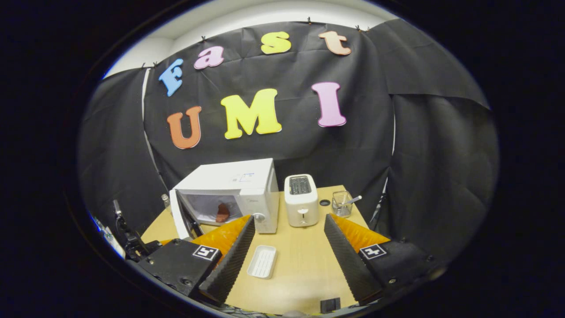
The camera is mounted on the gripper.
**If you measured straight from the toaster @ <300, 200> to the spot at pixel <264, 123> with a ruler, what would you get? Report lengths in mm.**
About 565 mm.

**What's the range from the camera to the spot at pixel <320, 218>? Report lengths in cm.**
About 56.6 cm.

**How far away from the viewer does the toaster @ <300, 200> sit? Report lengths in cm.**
About 48.6 cm.

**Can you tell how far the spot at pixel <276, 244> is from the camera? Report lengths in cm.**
About 45.1 cm.

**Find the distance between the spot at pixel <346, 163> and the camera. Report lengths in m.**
About 0.871 m.

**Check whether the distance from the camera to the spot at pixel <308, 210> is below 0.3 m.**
No.

